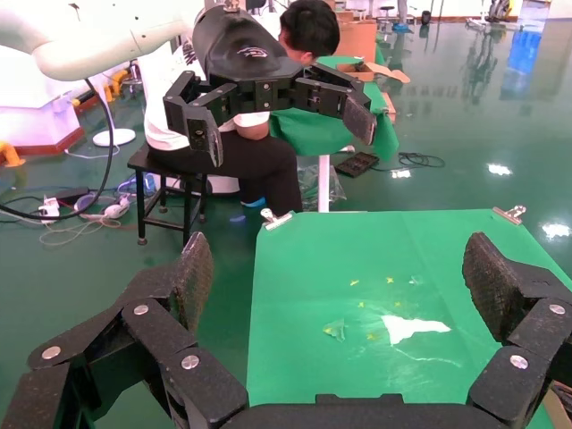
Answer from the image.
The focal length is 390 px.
I need the actual distance from point <408, 169> to point <421, 255>, not the on-screen one. Report lengths in metres.
Answer:
2.02 m.
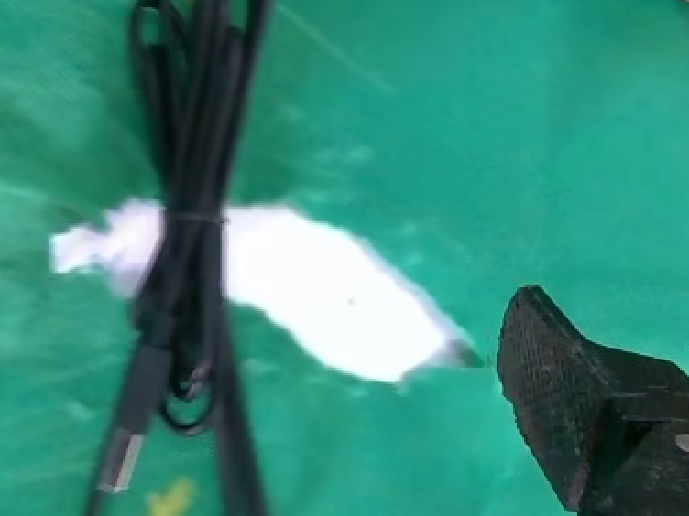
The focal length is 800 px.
I need the actual distance from point <653, 99> to point <288, 46>, not the on-screen one. Report lengths in metres.
Answer:
0.12 m.
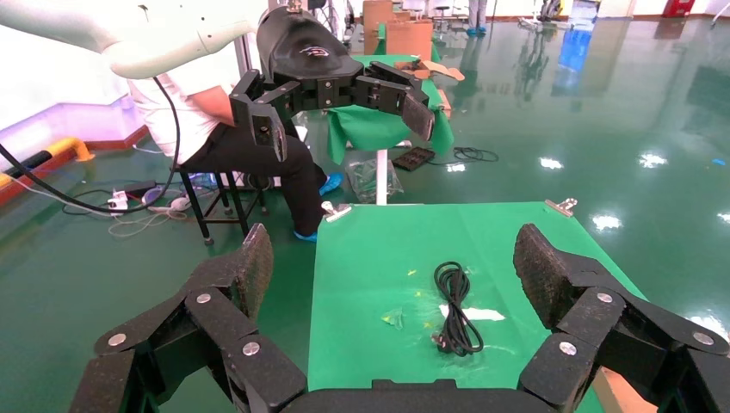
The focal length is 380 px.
I need the actual distance from point <522, 206> to point <383, 255>, not the on-screen one. Report lengths in metres.
Answer:
0.40 m.
